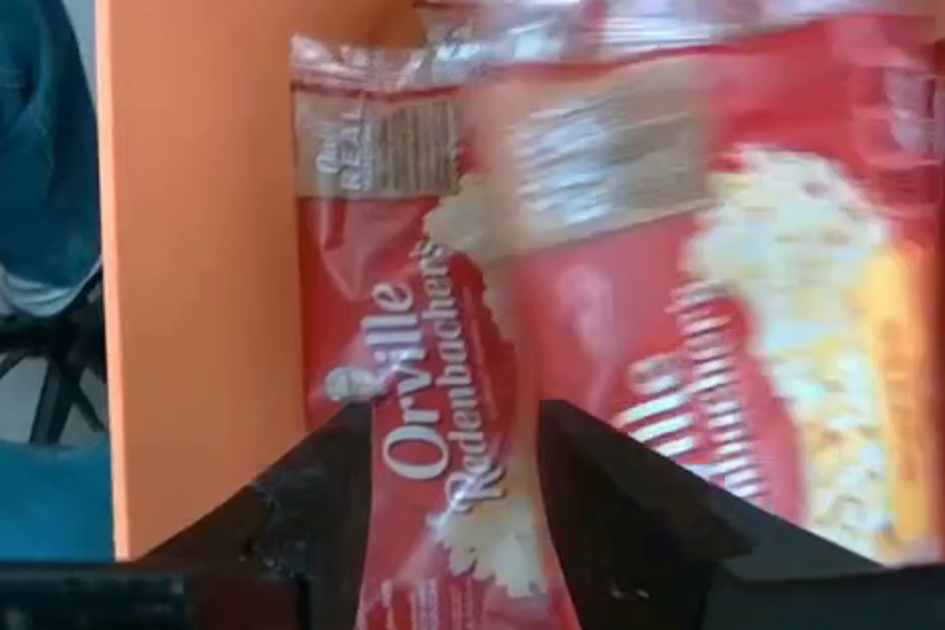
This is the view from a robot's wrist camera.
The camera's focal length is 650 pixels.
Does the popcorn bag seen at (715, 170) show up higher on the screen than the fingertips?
Yes.
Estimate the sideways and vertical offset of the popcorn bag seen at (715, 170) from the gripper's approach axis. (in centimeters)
5.7 cm to the right, then 3.6 cm up.
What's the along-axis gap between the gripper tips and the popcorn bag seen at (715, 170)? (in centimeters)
About 3.9 cm.
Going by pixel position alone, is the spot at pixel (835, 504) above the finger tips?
No.
